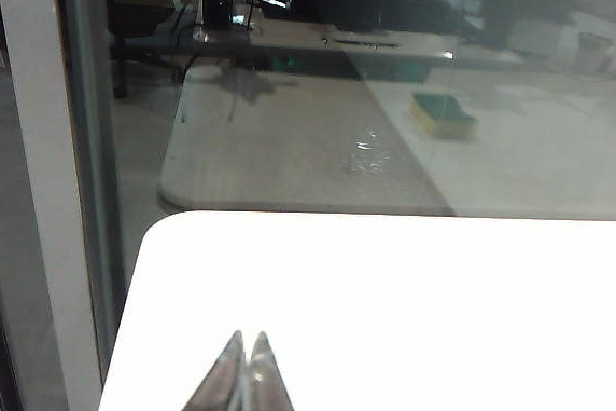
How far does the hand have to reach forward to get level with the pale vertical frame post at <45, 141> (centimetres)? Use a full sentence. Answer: For the fingertips to be even with the pale vertical frame post at <45, 141>, the arm must advance 26.2 cm.
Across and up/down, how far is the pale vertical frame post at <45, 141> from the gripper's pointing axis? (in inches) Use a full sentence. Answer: To center the pale vertical frame post at <45, 141> on the tool axis, the gripper moves 7.2 in to the left and 3.6 in down.
